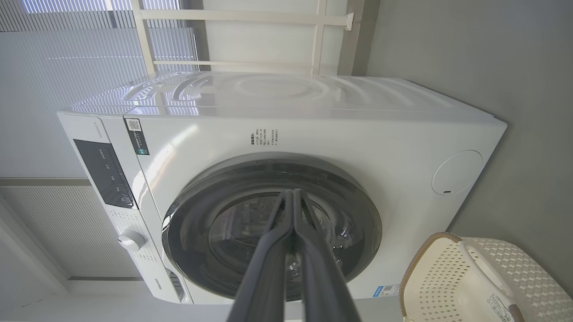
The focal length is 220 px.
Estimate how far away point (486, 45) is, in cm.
43.4
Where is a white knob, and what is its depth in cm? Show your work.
Location: (132, 240)
Endpoints: (123, 232), (140, 249)
Size in pixels = sqrt((140 - 123)^2 + (249 - 232)^2) = 24 px
Actual size: about 5.2 cm
Depth = focal length * actual size / size in pixels = 220 * 5.2 / 24 = 47.7 cm
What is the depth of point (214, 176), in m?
0.354
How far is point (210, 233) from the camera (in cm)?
46.6
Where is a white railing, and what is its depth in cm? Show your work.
Location: (319, 19)
Endpoints: (138, 37), (322, 37)
Size in pixels = 322 - 138 = 184 px
Actual size: about 79.4 cm
Depth = focal length * actual size / size in pixels = 220 * 79.4 / 184 = 94.9 cm
